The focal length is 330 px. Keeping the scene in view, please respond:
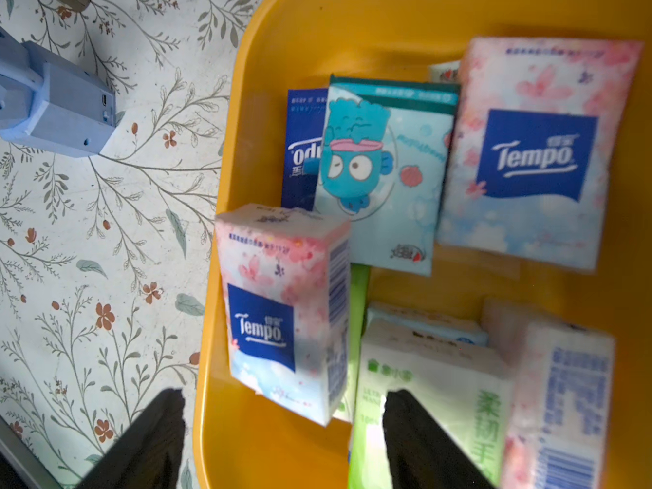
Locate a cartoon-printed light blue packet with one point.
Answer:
[381, 170]

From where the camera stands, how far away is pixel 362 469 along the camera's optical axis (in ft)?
0.449

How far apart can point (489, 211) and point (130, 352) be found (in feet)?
0.781

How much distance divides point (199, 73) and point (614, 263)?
234mm

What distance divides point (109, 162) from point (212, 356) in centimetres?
17.4

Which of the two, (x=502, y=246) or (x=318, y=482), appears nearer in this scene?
(x=502, y=246)

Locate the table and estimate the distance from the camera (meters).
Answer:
(62, 246), 0.237 meters

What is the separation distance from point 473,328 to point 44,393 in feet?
1.017

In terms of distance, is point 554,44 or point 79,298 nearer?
point 554,44

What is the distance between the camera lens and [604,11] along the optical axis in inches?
4.85

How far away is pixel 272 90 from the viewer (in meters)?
0.157

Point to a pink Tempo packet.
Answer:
[278, 307]

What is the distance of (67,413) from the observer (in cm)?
23.8

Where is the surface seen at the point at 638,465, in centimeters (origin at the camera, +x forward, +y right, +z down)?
(12.0, 9.6, 6.4)

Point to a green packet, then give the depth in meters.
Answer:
(432, 389), 0.131 meters

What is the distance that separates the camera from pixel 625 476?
123 millimetres

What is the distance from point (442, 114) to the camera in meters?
0.132

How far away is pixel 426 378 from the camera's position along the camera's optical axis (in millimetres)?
132

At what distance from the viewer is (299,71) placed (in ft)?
0.562

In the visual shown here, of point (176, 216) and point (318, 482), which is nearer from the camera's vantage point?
point (318, 482)

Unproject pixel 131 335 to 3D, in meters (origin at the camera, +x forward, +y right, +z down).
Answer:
(0.225, -0.140, 0.061)

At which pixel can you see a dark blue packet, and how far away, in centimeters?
[303, 146], 16.3 centimeters
